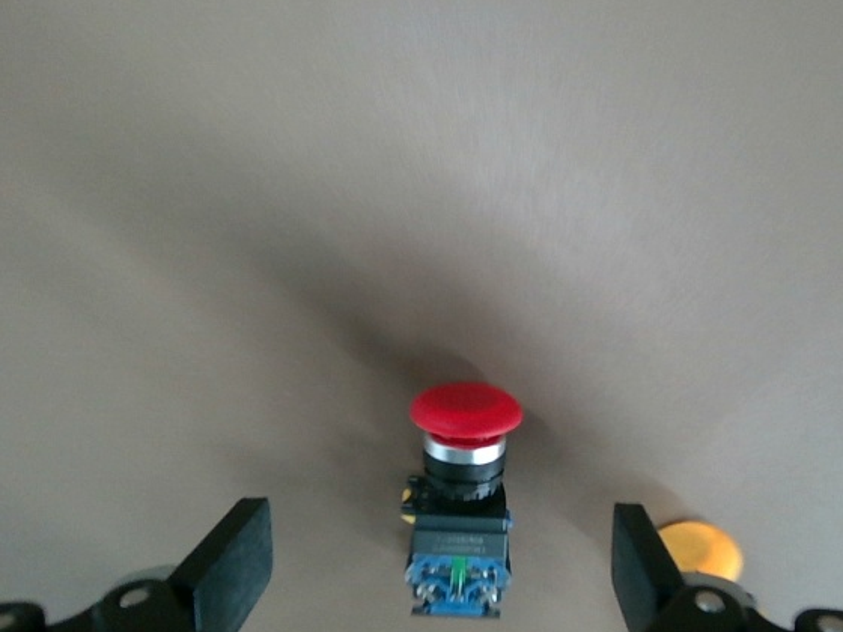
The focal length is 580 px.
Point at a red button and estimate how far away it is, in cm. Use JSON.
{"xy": [462, 414], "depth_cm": 18.8}
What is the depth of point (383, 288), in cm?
20.9
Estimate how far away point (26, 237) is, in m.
0.202
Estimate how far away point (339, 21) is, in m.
0.195
